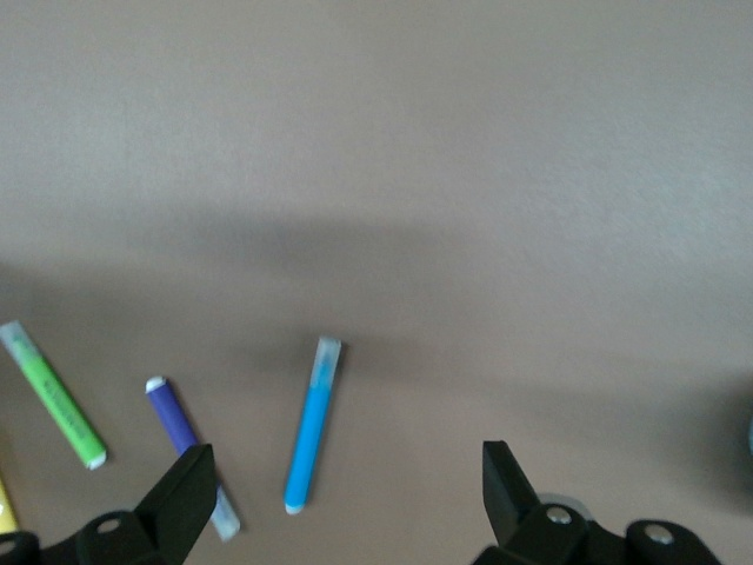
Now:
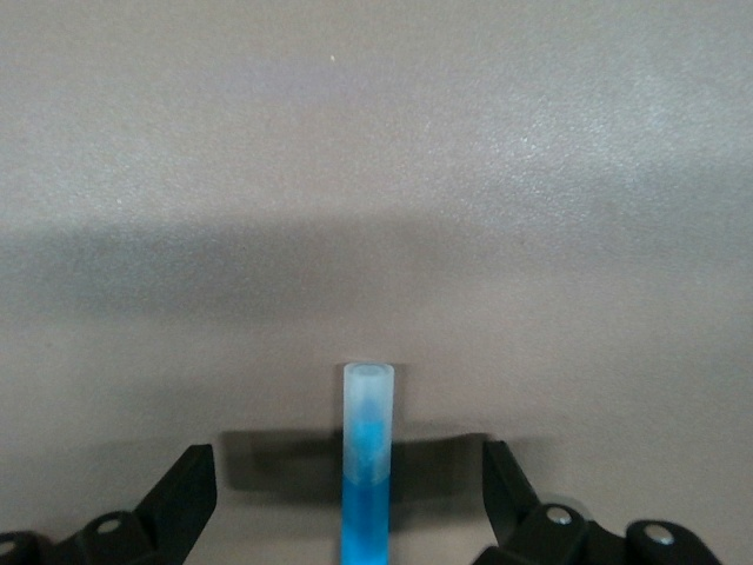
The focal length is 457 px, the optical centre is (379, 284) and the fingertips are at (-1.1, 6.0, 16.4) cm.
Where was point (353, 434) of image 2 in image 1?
[317, 367]
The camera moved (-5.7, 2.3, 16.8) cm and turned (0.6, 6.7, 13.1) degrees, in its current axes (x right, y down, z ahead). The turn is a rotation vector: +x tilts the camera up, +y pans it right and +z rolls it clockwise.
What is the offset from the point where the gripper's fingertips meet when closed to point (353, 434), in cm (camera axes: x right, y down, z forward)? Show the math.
Match in image 1: (317, 367)
Lens distortion: small
Corrected for the turn = (317, 367) rotated by (-0.6, -6.7, -13.1) degrees = (283, 392)
Parallax in x = 283 - 353 = -70 px
Pixels from centre = 283 - 379 = -96 px
Depth = (focal length * move right - pixels from centre * move ahead) / parallax = (457 * (-5.7) - (-96) * 16.8) / (-70) = (-2604.9 - (-1612.8)) / (-70) = -992.1 / (-70) = 14.2 cm
Right of the camera = (x - centre x) * depth / focal length = (353 - 379) * 14.2 / 457 = -0.8 cm
Down from the camera = (y - centre y) * depth / focal length = (434 - 284) * 14.2 / 457 = 4.7 cm
Offset = (right, down, depth) - fingertips = (-0.8, 4.7, 14.2) - (-1.1, 6.0, 16.4) = (0.3, -1.3, -2.2) cm
Between the fingers? maybe
